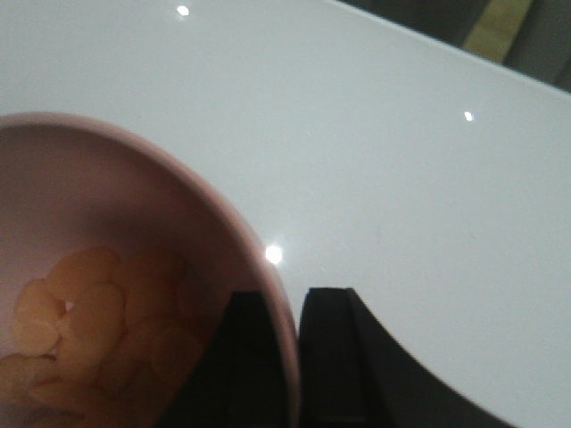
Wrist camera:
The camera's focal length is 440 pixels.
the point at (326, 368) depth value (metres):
0.09
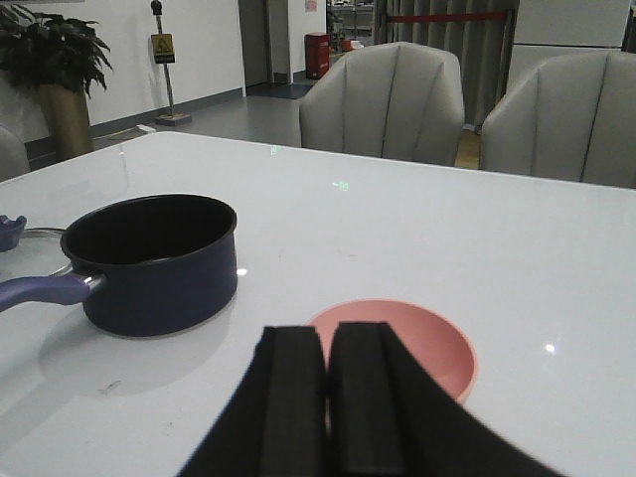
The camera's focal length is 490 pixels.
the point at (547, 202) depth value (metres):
0.76
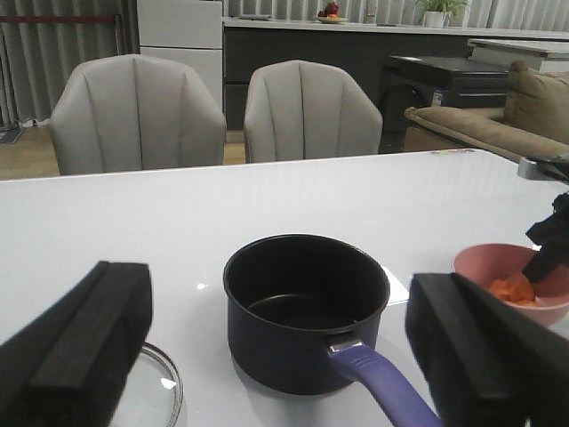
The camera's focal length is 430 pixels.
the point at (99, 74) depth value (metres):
1.27
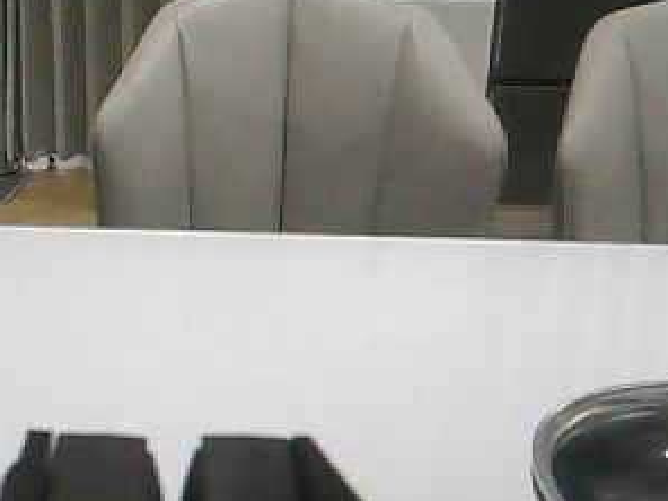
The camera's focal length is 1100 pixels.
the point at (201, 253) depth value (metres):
0.86
